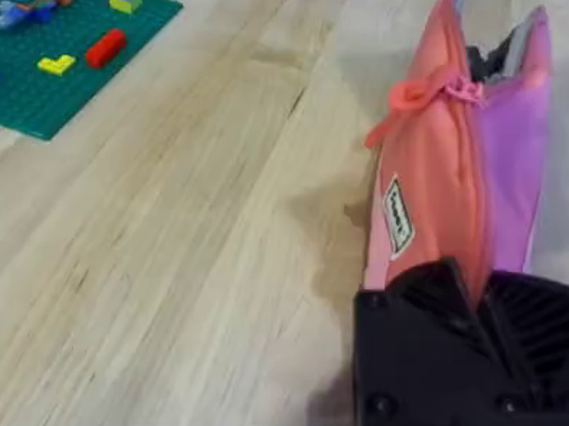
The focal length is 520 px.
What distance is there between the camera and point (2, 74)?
0.352 metres

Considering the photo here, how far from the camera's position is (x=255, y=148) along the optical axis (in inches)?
12.89

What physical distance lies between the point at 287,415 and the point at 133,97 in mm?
225

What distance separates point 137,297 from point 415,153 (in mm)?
150

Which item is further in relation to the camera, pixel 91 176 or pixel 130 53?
pixel 130 53

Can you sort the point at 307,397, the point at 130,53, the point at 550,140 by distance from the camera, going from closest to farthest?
the point at 307,397, the point at 550,140, the point at 130,53

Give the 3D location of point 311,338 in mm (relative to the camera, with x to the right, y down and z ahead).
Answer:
(13, 60, 250)

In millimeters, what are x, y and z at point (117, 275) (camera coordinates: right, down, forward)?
(-82, 31, 270)

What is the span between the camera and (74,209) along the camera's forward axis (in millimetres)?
295

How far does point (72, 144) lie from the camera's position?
1.062 ft

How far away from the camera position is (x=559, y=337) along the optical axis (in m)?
0.134

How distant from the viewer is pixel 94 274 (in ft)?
0.887

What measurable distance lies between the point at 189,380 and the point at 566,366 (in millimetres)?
165

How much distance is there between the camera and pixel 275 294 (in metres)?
0.265

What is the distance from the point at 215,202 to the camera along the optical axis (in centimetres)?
30.1

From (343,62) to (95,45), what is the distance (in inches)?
6.59

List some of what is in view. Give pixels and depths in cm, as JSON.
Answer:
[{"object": "green board", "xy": [13, 41], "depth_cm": 37.1}]

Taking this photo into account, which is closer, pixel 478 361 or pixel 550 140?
pixel 478 361
